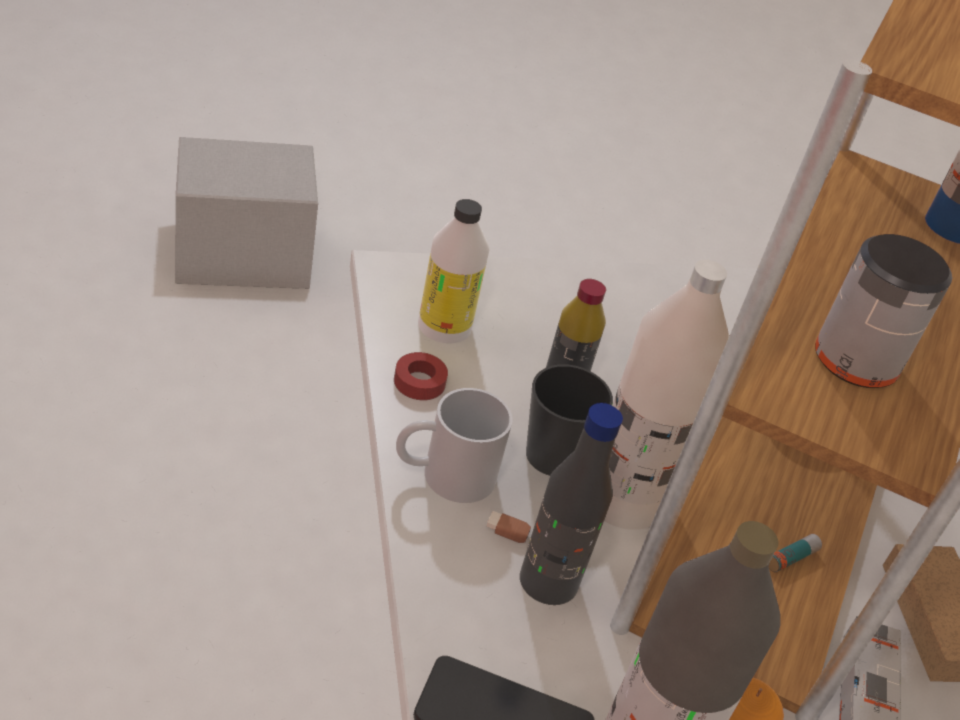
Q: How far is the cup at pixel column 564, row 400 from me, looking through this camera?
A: 4.2ft
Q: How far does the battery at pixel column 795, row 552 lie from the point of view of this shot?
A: 4.0ft
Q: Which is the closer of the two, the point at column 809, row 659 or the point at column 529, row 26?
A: the point at column 809, row 659
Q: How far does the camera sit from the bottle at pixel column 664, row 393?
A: 3.6ft
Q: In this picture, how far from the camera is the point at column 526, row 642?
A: 3.6ft
